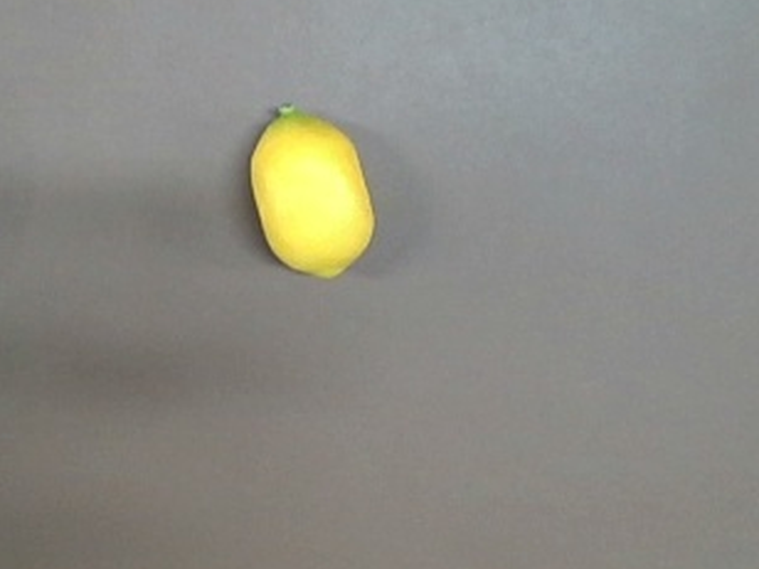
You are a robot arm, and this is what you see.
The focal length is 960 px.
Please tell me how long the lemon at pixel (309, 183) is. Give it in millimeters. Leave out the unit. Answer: 91
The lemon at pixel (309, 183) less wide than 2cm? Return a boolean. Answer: False
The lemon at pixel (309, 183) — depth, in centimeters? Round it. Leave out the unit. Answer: 47
